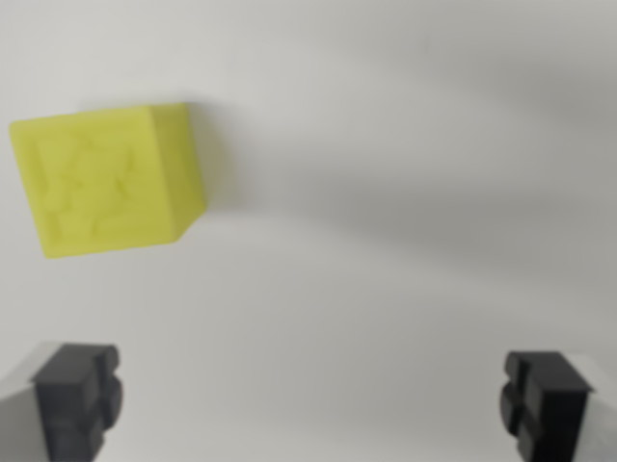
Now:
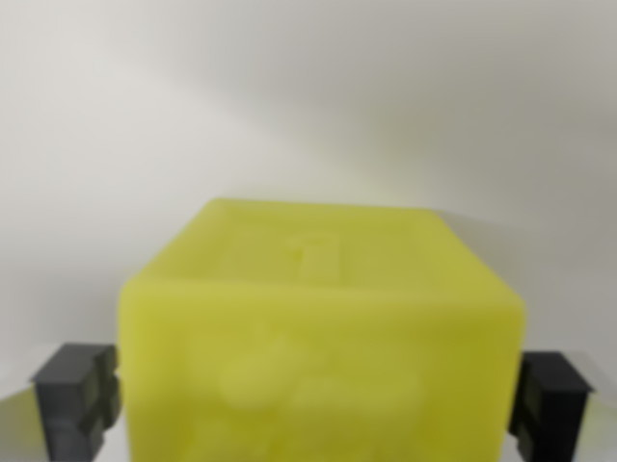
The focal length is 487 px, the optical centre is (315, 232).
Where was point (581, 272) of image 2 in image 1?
[265, 124]
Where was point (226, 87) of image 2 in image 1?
[67, 59]
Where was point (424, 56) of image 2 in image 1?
[155, 28]
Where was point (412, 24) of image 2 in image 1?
[145, 14]
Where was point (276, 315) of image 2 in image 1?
[62, 129]
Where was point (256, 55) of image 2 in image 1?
[78, 42]
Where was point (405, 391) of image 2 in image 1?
[119, 152]
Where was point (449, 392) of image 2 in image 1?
[135, 150]
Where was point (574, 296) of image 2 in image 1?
[266, 138]
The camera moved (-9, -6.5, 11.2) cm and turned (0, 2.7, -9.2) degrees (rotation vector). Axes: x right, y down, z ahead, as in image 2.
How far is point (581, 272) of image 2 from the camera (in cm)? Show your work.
Same point in image 1: (265, 124)
Lens distortion: small
With the camera's turn undone = (265, 124) rotated by (0, -2.7, 9.2) degrees = (260, 115)
Disparity in x = 260 − 581 = -321 px
Pixels from centre = 260 − 315 = -55 px
Depth = (focal length × move right − pixels from centre × move ahead) ÷ disparity = (487 × (-9) − (-55) × 11.2) ÷ (-321) = (-4383 − (-616)) ÷ (-321) = -3767 ÷ (-321) = 11.7 cm
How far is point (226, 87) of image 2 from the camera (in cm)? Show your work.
Same point in image 1: (67, 59)
Lens distortion: small
With the camera's turn undone = (67, 59) rotated by (0, -2.7, 9.2) degrees = (69, 15)
Disparity in x = 69 − 226 = -157 px
Pixels from centre = 69 − 315 = -246 px
Depth = (focal length × move right − pixels from centre × move ahead) ÷ disparity = (487 × (-9) − (-246) × 11.2) ÷ (-157) = (-4383 − (-2755.2)) ÷ (-157) = -1627.8 ÷ (-157) = 10.4 cm
